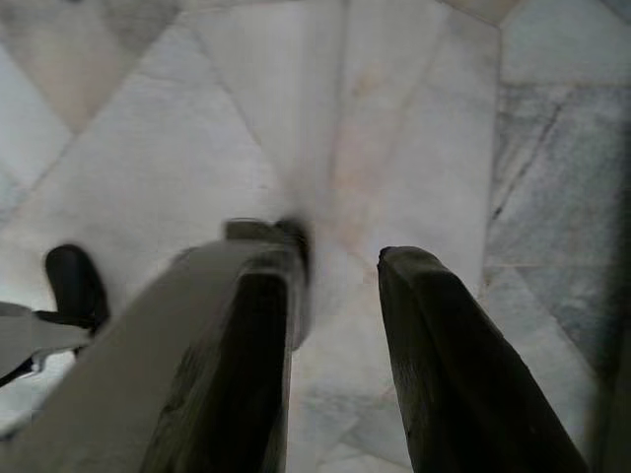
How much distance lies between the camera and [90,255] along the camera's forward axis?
0.632 meters

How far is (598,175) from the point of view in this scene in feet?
2.111

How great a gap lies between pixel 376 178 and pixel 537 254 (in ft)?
0.993

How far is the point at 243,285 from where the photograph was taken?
2.91 inches

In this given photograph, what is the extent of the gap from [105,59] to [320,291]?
1.577ft

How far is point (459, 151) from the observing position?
2.050 ft

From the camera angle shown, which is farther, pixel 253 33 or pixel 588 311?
pixel 588 311

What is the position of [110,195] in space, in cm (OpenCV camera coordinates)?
(-31.7, -6.0, 61.5)

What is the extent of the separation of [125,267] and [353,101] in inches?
17.62

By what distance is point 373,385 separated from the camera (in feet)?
2.209

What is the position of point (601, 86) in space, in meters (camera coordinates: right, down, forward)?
(0.459, -0.235, 0.624)

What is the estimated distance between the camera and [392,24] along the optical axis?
0.593 meters

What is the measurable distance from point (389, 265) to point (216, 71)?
58.6cm

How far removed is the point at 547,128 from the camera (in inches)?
24.76

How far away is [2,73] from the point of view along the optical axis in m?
0.580

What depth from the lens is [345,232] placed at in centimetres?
63.4

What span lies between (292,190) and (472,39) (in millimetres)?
362

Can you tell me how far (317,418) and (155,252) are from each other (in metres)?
0.392

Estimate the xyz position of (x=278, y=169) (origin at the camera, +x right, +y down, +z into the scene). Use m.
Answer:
(-0.055, -0.099, 0.616)
